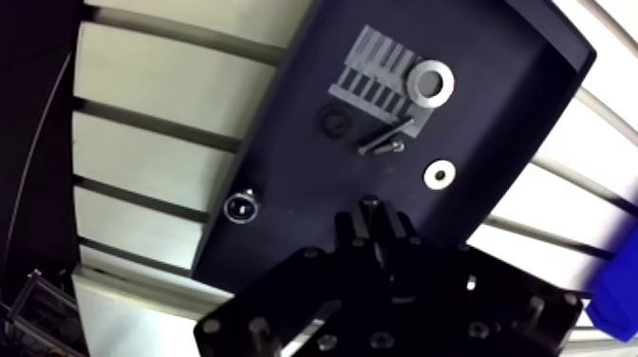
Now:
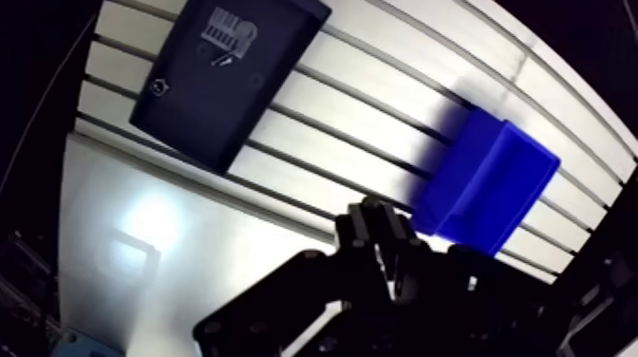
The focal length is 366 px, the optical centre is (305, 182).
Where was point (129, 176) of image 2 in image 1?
hidden
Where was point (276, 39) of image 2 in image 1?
[483, 97]
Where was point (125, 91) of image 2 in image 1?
[163, 202]
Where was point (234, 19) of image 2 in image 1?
[403, 55]
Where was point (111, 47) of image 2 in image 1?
[116, 123]
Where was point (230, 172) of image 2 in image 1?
hidden
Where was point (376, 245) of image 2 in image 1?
on the gripper
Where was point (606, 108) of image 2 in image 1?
out of view
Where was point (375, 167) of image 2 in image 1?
[563, 261]
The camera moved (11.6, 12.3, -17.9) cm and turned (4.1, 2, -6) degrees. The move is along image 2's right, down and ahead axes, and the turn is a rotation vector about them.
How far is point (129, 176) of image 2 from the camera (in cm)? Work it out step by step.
In image 1: hidden, so can't triangulate
Estimated depth ≈ 40.9 cm
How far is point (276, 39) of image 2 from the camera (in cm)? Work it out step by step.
In image 1: (483, 97)
Lens distortion: too large to triangulate
Estimated depth ≈ 34.9 cm
